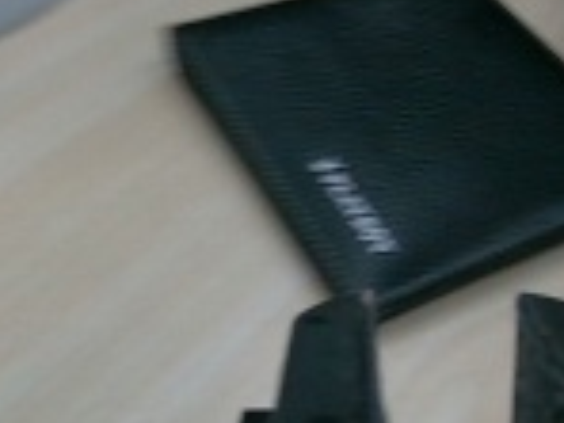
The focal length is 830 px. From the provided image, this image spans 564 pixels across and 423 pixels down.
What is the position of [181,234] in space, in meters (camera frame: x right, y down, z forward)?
(-0.025, 0.006, 0.213)

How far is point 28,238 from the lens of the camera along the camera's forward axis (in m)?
0.211

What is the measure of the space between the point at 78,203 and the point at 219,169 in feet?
0.124

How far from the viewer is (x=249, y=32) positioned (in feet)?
0.829

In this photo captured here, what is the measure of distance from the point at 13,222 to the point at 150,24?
0.308 ft

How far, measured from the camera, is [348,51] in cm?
24.8

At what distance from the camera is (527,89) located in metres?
0.239

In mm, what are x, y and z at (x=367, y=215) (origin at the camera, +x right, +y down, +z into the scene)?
(21, 1, 202)

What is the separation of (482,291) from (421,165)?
37mm

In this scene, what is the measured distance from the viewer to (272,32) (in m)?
0.253

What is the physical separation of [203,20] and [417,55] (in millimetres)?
64

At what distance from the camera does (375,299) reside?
186 millimetres

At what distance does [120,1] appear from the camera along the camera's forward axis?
28.9cm

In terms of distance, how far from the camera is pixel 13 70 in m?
0.260

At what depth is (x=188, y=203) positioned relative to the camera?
0.726 feet

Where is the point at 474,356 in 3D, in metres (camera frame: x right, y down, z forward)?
(0.045, 0.034, 0.186)

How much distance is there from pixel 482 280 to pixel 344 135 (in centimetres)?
5.3
